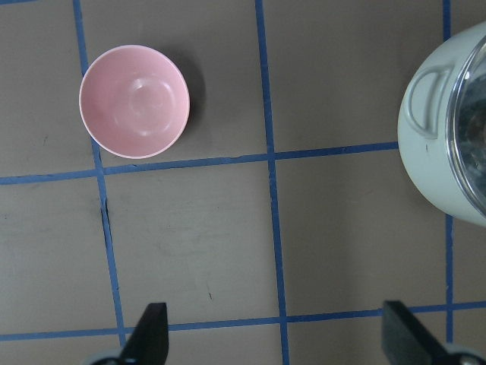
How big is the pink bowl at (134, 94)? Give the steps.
Real size ≈ 13.5 cm
Opposite edges: (93, 61), (174, 142)
Size in the image = √((174 - 93)² + (142 - 61)²) = 115 px
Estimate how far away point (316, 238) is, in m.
0.496
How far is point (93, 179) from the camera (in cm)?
49.6
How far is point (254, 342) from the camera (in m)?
0.519
